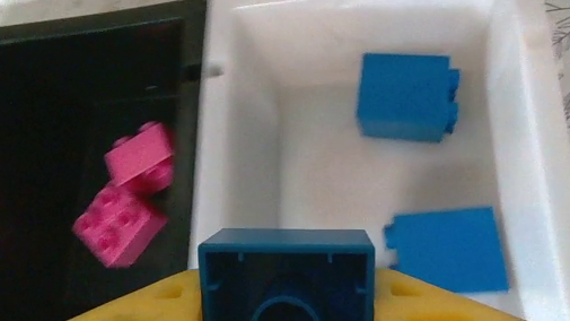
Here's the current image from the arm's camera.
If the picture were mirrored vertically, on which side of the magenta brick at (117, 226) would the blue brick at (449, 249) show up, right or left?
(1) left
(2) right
2

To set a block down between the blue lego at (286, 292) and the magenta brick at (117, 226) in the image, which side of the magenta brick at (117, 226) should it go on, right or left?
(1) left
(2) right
2

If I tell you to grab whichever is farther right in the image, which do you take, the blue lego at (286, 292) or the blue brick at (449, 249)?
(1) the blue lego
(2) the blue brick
2

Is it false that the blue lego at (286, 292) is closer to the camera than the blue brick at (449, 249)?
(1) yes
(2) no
2

